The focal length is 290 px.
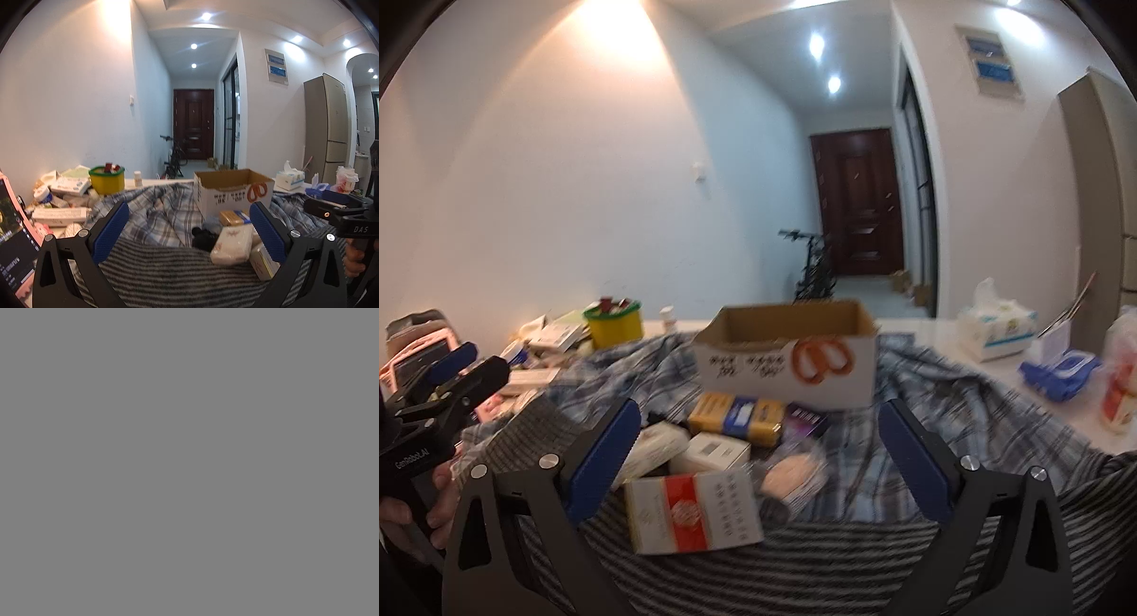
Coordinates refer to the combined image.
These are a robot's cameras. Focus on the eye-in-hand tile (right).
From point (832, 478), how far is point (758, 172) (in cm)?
222.9

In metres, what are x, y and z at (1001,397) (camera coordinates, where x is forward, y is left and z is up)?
(0.217, -0.257, -0.085)

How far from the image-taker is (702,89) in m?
1.333

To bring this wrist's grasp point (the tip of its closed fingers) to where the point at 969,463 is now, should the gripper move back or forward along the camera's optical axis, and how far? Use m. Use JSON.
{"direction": "back", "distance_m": 0.071}

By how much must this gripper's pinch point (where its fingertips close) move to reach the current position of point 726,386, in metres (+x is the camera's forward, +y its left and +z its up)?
(0.211, 0.038, -0.047)

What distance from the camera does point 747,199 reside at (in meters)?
1.896

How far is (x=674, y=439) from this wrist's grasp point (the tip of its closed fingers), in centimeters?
11.2

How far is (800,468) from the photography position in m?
0.204

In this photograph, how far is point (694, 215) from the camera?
1380mm

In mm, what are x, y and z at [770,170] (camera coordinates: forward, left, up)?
(2287, -119, 1258)

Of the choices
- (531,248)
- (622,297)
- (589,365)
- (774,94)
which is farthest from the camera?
(774,94)

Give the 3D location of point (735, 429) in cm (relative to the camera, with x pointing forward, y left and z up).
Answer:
(25.0, 1.9, -10.3)

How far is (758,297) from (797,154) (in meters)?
2.040

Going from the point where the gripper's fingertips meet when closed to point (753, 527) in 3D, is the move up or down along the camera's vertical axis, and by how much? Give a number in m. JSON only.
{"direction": "down", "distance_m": 0.099}

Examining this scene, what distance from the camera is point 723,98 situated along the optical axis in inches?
60.88

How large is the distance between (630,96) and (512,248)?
817mm

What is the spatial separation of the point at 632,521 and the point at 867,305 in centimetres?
299.8

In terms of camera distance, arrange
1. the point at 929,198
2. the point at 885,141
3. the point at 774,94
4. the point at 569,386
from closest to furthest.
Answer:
the point at 569,386, the point at 929,198, the point at 774,94, the point at 885,141

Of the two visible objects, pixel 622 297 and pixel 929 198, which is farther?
pixel 929 198

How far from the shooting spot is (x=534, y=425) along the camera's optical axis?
258 mm

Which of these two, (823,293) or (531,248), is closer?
(531,248)

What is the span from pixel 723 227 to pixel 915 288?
220.8 centimetres

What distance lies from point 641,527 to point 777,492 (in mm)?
102

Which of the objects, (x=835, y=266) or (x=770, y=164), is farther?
(x=835, y=266)

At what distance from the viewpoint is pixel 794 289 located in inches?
111.68

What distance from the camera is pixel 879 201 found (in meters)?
3.540

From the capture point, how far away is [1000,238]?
3.517 ft
